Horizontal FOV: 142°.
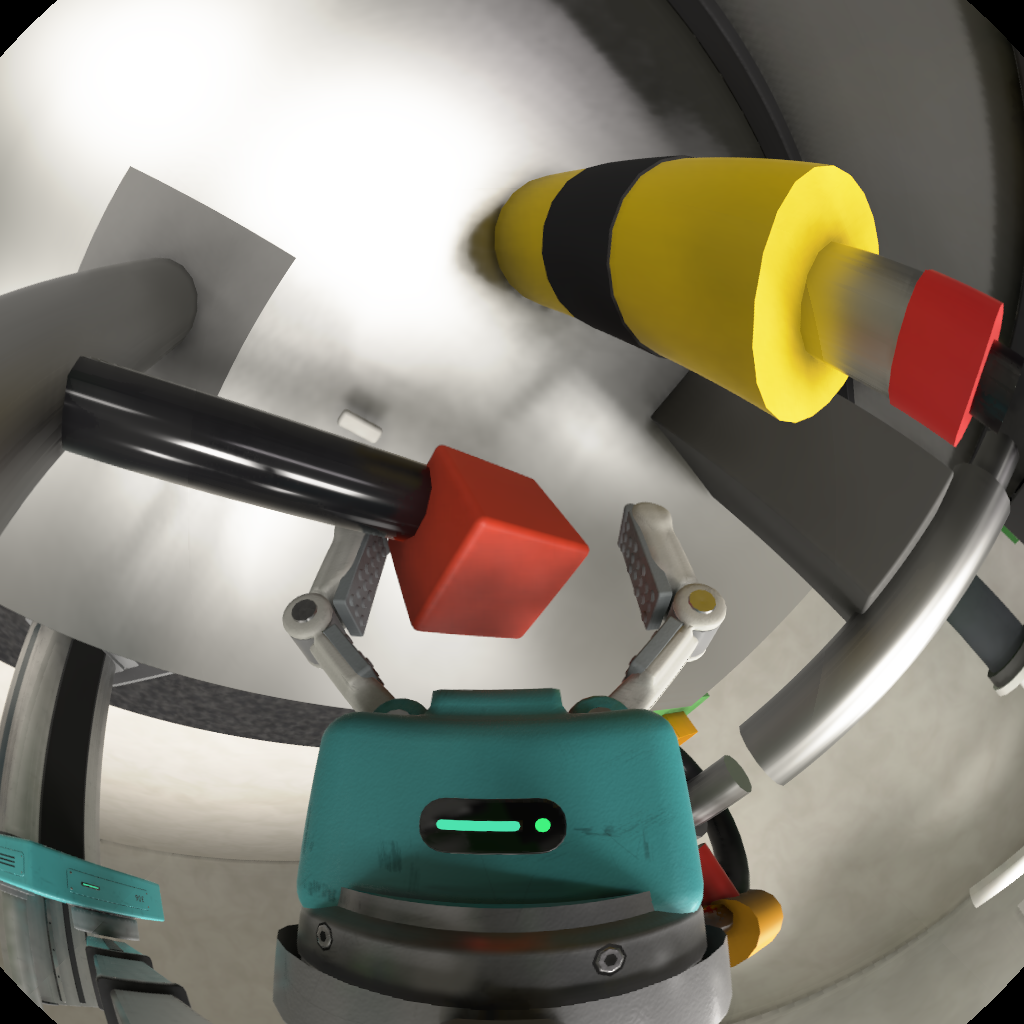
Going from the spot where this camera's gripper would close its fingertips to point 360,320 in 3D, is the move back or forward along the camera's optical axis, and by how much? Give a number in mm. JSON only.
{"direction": "forward", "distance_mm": 41}

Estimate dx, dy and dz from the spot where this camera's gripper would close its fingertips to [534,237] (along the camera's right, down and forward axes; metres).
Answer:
(0.011, -0.106, 0.010)

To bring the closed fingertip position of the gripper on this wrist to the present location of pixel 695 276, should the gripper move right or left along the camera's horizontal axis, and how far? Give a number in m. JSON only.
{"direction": "right", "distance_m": 0.043}

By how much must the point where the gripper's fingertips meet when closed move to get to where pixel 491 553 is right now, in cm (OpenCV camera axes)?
(-0.1, 0.5, -3.3)

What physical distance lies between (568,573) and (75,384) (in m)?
0.124

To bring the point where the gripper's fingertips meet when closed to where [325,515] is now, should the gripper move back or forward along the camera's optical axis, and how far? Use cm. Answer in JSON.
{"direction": "back", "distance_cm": 3.1}

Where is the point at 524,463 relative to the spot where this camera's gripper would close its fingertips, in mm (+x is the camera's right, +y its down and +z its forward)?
(10, -33, 126)

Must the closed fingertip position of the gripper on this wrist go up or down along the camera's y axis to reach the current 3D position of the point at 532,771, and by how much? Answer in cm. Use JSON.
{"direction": "down", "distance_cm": 3.1}

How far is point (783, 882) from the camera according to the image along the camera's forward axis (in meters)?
1.917

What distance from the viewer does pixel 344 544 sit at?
10.3 centimetres

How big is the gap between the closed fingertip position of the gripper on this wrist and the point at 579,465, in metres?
0.156

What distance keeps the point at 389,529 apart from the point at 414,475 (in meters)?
0.015

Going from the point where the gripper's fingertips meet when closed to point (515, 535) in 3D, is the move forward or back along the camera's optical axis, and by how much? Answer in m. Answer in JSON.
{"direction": "back", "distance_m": 0.033}

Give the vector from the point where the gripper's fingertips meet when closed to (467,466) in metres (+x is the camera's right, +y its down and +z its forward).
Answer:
(-0.008, -0.015, -0.019)

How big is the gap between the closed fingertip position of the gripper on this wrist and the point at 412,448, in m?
0.109

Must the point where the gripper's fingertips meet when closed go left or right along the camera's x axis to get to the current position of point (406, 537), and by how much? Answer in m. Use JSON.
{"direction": "left", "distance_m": 0.024}

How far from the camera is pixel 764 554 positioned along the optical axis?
1.670 ft

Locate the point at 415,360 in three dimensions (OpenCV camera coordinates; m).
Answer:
(-0.046, -0.072, 0.183)

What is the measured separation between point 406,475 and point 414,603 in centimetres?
3.1

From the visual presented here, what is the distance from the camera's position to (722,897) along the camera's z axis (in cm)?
15.1
